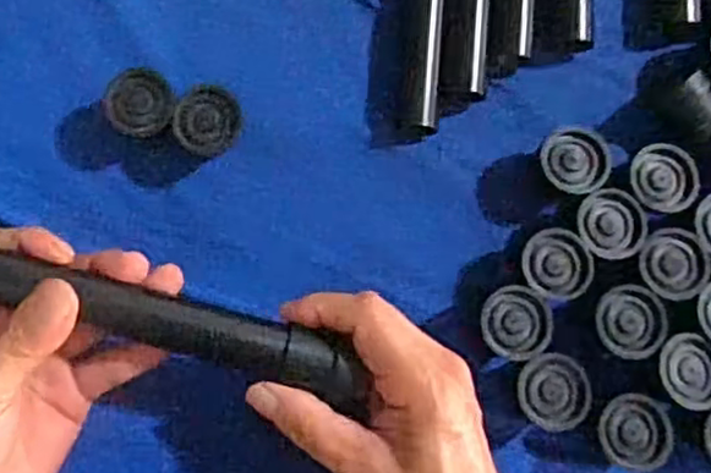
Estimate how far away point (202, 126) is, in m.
0.401
